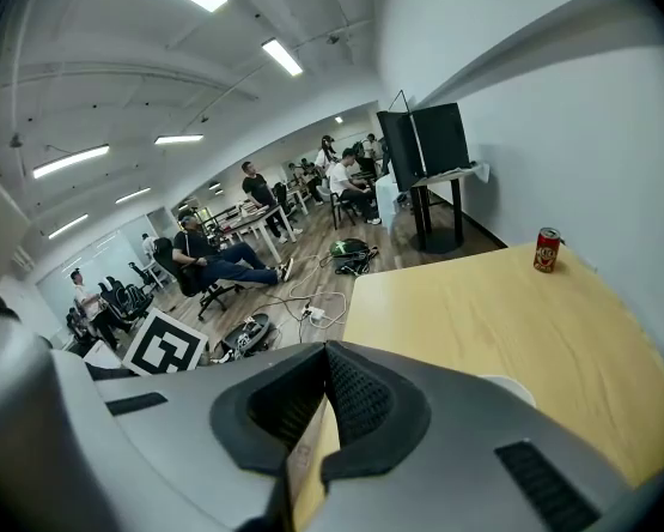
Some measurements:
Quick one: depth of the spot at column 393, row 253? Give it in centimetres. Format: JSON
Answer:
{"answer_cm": 187.4}
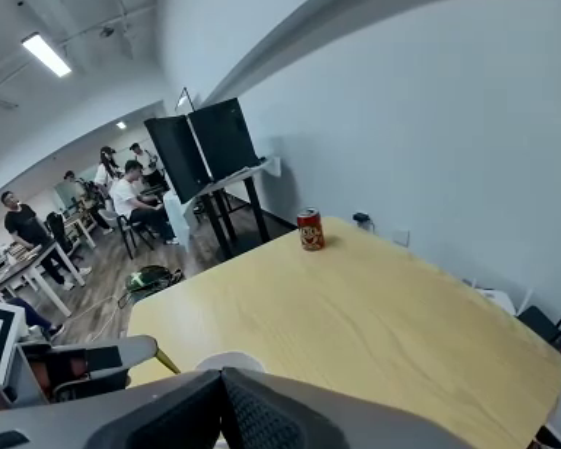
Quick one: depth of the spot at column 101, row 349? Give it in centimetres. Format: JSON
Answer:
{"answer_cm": 12.2}
